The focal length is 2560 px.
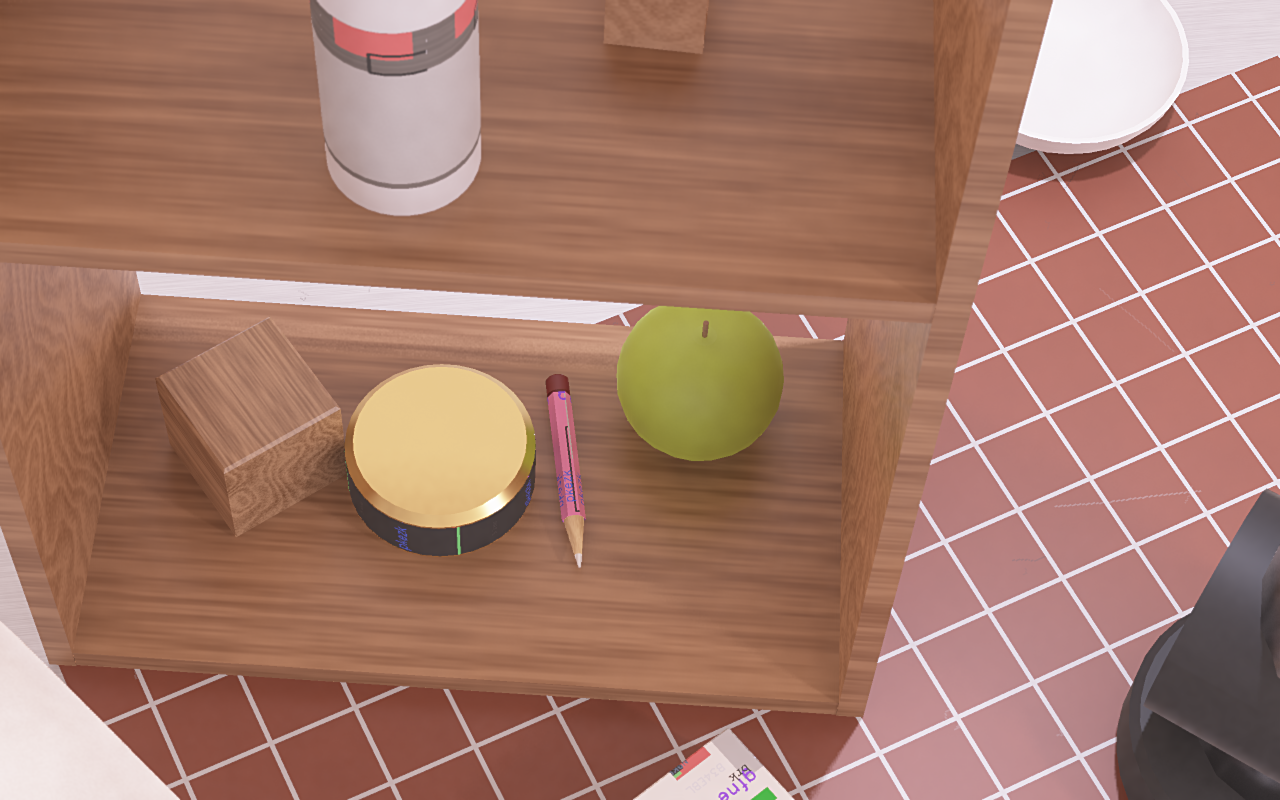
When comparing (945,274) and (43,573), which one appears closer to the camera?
(945,274)

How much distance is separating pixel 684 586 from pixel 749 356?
0.107 meters

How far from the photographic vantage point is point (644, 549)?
1151 millimetres

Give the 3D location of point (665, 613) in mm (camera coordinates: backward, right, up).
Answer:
(-1135, 11, -95)

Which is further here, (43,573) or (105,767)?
(43,573)

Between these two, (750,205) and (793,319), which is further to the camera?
(793,319)

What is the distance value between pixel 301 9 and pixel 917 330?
0.808 ft

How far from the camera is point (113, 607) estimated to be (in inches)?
44.31

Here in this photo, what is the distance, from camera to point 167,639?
111.8 centimetres

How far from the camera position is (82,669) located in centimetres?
112.2

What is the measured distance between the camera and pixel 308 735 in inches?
43.69

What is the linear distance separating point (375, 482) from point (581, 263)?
0.297m

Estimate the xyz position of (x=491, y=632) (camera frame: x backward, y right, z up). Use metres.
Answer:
(-1.126, -0.065, -0.102)

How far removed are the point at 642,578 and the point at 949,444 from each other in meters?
0.166

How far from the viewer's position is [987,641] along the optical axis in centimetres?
114.7

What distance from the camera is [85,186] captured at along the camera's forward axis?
864mm

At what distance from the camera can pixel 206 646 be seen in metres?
1.117
